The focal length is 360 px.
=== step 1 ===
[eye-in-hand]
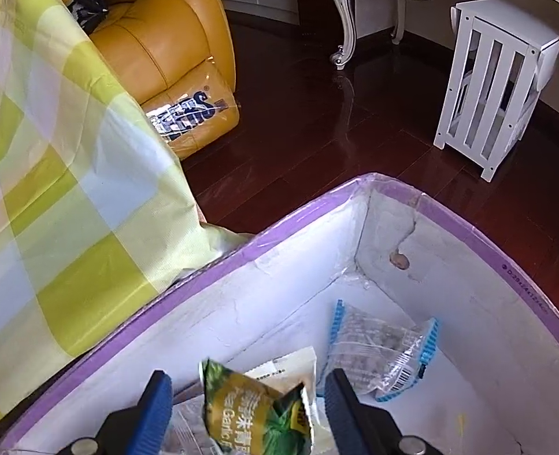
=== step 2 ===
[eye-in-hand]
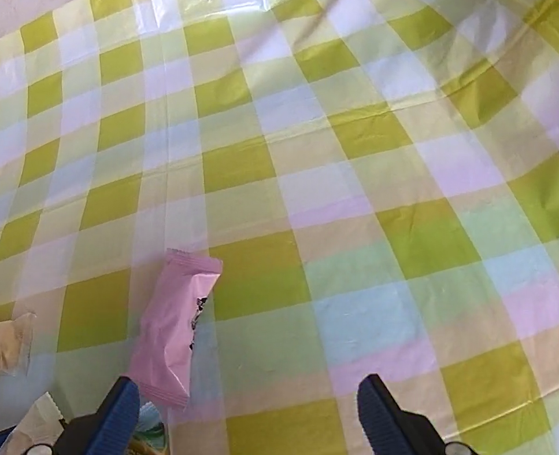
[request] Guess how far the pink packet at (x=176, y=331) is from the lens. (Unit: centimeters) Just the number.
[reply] 17.0
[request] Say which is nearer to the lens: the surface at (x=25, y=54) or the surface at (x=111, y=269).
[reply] surface at (x=111, y=269)
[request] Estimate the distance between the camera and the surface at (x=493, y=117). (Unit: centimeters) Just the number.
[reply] 25.2
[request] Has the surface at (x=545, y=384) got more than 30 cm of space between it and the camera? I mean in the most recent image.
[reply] nope
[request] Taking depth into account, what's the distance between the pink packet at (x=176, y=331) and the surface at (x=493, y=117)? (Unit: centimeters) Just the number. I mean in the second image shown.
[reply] 28.9
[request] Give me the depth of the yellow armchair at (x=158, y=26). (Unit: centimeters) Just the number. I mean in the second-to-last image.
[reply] 81.2
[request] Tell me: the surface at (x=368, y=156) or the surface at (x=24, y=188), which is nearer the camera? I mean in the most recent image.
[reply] surface at (x=368, y=156)
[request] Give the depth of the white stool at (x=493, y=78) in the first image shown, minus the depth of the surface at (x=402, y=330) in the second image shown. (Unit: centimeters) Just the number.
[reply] 58.4
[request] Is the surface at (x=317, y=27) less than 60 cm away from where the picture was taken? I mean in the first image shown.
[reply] nope
